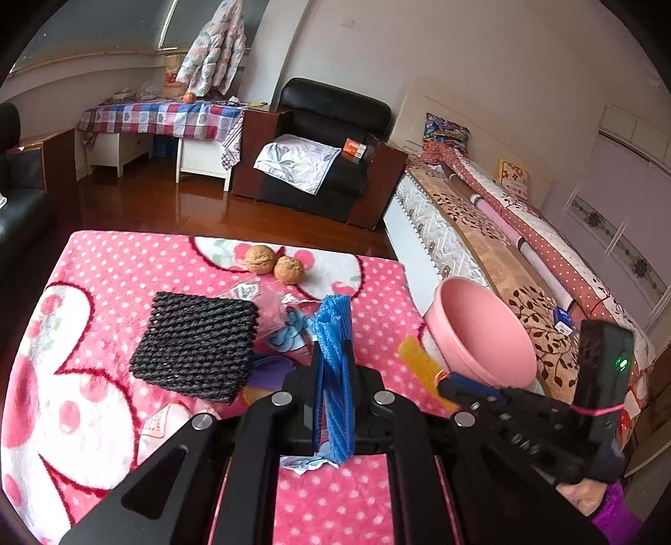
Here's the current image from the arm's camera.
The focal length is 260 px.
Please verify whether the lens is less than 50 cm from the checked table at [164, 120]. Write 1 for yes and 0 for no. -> 0
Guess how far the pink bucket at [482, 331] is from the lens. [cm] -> 44.9 cm
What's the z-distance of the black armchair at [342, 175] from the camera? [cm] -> 133.6 cm
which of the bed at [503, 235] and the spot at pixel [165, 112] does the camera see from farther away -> the spot at pixel [165, 112]
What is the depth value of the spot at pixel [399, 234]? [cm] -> 130.8 cm
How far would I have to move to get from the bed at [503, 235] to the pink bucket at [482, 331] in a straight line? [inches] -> 25.4 in
